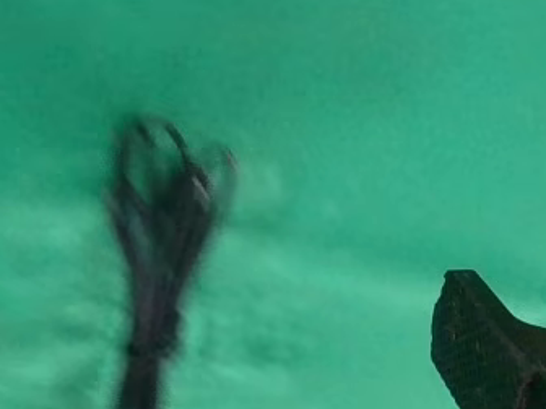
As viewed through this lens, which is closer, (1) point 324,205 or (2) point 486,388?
(2) point 486,388

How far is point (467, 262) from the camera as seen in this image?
0.300 meters

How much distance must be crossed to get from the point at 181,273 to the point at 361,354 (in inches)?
3.29

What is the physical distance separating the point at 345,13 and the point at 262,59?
0.035m

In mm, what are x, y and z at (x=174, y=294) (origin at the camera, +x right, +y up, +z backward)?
(-37, -34, -264)

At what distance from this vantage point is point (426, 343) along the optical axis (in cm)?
30.1

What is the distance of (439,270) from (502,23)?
9.7 cm

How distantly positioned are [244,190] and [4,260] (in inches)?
3.60

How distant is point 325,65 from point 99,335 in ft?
0.426

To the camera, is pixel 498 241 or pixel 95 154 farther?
pixel 498 241

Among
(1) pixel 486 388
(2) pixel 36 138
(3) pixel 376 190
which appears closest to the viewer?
(1) pixel 486 388

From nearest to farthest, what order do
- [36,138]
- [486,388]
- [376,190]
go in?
[486,388] < [36,138] < [376,190]

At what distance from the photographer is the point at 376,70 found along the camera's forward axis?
0.904 feet

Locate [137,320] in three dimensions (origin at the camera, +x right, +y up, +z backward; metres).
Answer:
(-0.051, -0.044, -0.261)

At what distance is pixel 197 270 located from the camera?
0.265 m

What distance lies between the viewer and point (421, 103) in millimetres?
283

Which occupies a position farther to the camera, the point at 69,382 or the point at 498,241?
the point at 498,241

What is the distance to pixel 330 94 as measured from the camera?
0.272 m

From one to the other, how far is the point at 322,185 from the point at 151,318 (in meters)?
0.082

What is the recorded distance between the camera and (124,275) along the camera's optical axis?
0.843 ft

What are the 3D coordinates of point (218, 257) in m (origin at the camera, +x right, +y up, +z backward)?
(-0.021, -0.020, -0.267)

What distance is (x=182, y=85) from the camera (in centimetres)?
25.4

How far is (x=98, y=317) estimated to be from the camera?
25.6 centimetres
